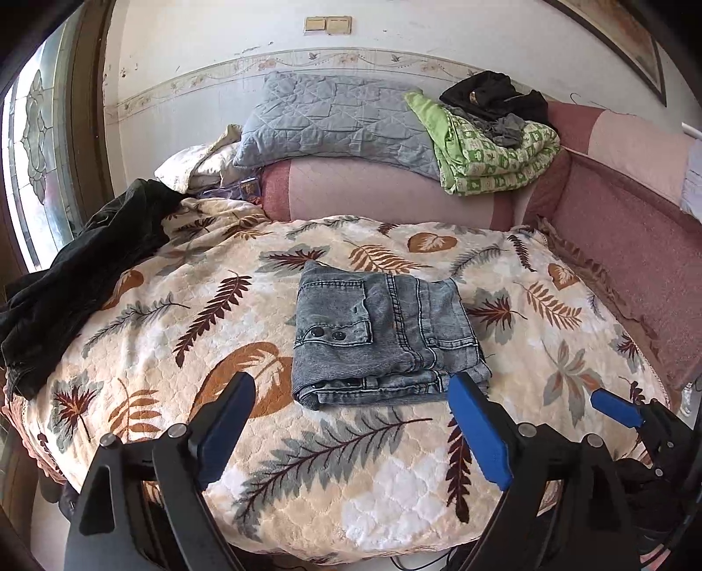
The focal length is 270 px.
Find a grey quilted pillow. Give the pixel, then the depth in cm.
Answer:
(334, 119), 61.8 cm

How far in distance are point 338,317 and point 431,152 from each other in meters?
0.58

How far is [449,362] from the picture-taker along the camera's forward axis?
29.2 centimetres

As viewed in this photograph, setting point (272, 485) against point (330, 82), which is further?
point (330, 82)

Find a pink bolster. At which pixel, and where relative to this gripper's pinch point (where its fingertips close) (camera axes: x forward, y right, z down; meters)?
(386,189), offset (0.580, 0.105, -0.352)

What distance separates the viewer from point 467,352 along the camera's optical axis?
29.2 centimetres

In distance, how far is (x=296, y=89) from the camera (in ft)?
2.12

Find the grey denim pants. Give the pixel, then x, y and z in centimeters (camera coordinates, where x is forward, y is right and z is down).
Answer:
[386, 338], at (30.2, 4.2, 4.2)

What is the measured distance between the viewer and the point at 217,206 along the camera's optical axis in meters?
0.68

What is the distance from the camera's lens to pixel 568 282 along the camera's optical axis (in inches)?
20.02

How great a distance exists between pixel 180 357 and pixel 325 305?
0.709 feet

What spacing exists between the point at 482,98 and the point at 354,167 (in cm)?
52.2

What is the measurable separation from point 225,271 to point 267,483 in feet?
1.33

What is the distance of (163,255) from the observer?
1.582 ft

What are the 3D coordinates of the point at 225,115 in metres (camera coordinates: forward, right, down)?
(0.783, -0.486, -0.726)

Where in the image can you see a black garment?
(88, 272)

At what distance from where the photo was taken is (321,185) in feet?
2.32

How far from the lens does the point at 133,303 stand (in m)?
0.37

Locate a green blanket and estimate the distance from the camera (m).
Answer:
(492, 149), 0.561 m

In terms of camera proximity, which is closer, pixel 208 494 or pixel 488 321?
pixel 208 494

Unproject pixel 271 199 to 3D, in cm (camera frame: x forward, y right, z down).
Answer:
(73.1, -23.1, -30.2)

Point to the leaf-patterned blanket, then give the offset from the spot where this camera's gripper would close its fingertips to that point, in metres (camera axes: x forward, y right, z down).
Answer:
(176, 308), offset (0.248, -0.286, -0.024)

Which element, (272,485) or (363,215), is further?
(363,215)
